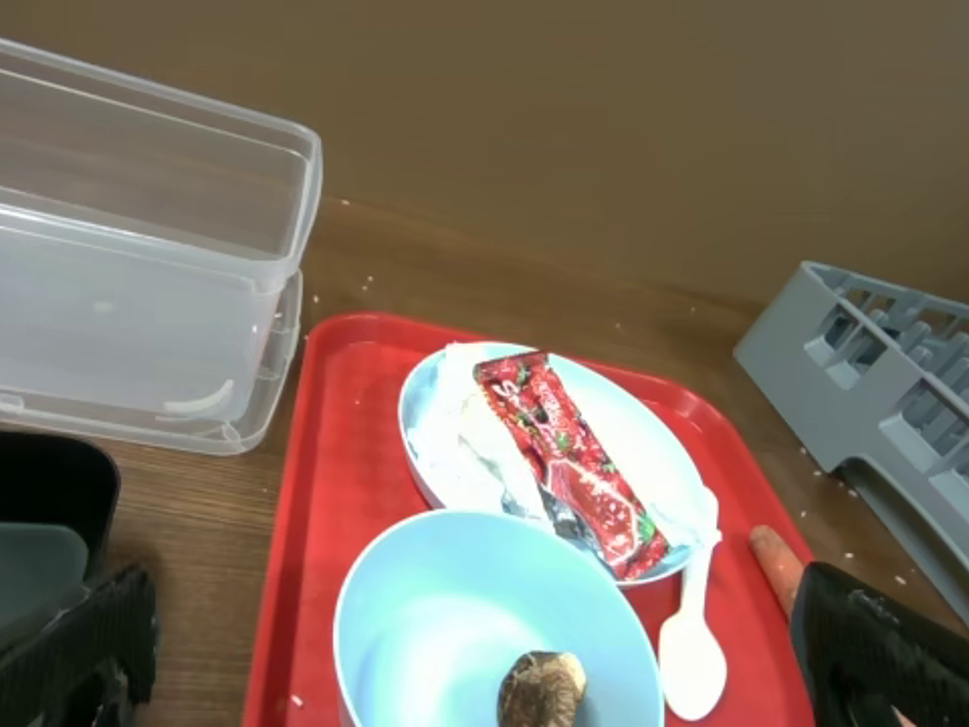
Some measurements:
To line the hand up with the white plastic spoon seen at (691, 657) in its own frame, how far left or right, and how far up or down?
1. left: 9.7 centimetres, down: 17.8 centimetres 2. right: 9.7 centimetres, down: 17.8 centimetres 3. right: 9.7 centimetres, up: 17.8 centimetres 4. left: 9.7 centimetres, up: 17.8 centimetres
2
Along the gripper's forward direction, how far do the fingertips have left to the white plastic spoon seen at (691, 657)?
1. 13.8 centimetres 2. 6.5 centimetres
1
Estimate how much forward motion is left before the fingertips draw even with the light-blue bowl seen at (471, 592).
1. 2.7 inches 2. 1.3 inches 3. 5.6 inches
3
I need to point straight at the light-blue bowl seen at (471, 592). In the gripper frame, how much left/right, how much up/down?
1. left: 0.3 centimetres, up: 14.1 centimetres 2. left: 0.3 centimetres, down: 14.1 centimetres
2
